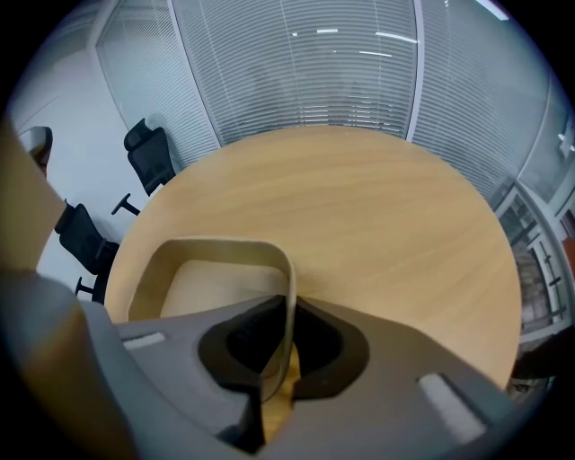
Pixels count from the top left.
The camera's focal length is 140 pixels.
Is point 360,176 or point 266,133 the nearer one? point 360,176
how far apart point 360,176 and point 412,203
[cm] about 10.1 cm
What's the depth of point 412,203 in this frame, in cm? about 16.7 cm
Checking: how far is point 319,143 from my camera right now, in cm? about 36.4 cm
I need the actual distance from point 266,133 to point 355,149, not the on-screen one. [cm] about 45.3 cm
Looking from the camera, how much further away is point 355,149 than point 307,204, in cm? about 11.6 cm
